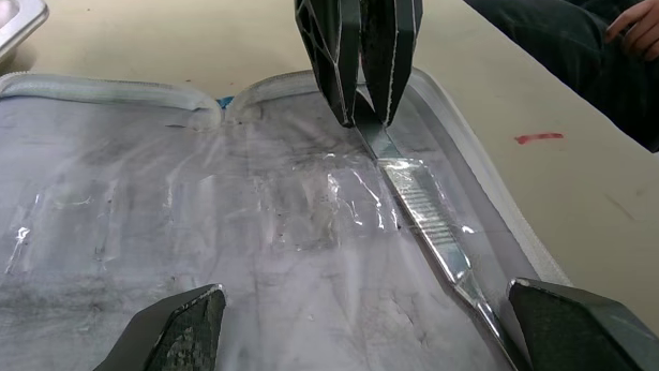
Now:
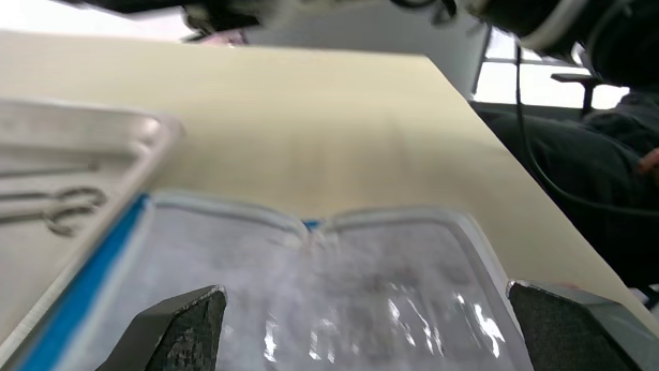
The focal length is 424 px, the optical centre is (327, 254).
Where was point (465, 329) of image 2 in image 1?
[427, 201]
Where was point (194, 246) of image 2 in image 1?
[63, 138]
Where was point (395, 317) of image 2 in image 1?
[337, 195]
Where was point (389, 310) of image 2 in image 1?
[329, 187]
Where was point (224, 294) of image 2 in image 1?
on the gripper
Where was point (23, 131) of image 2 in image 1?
out of view
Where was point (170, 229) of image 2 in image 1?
[32, 122]
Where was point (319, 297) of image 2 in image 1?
[236, 182]
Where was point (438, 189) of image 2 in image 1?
hidden
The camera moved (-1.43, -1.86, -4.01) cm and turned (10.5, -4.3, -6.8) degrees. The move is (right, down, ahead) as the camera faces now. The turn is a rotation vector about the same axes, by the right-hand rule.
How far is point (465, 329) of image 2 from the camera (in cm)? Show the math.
Match in image 1: (427, 201)
Lens distortion: small
Without the rotation = (427, 201) rotated by (-10.5, 4.3, 6.8) degrees = (462, 293)
Disparity in y = 293 - 329 = -36 px
Pixels from centre = 293 - 254 = 39 px
Depth = (focal length * move down - pixels from centre * move ahead) / disparity = (424 * (-1.86) - 39 * (-4.01)) / (-36) = (-788.64 - (-156.39)) / (-36) = -632.25 / (-36) = 17.6 cm
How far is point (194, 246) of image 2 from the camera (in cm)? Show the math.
Match in image 1: (63, 138)
Lens distortion: small
Without the rotation = (63, 138) rotated by (-10.5, 4.3, 6.8) degrees = (124, 195)
Disparity in x = 124 - 194 = -70 px
Pixels from centre = 124 - 327 = -203 px
Depth = (focal length * move right - pixels from centre * move ahead) / disparity = (424 * (-1.43) - (-203) * (-4.01)) / (-70) = (-606.32 - 814.03) / (-70) = -1420.35 / (-70) = 20.3 cm
